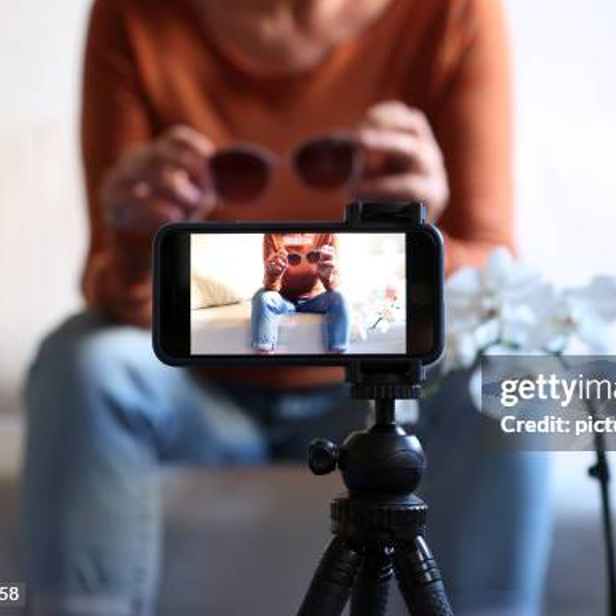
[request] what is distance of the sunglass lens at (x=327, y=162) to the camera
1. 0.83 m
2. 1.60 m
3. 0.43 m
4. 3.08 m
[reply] 2
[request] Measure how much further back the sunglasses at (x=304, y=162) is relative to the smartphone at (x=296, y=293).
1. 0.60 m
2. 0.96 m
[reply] 1
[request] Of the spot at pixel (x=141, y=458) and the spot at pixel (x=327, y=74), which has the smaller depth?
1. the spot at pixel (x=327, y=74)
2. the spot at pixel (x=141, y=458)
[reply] 2
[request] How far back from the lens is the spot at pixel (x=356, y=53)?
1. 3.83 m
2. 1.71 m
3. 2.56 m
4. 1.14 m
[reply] 2
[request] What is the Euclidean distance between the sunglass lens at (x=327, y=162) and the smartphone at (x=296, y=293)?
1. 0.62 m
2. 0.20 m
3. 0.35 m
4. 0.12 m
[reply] 1
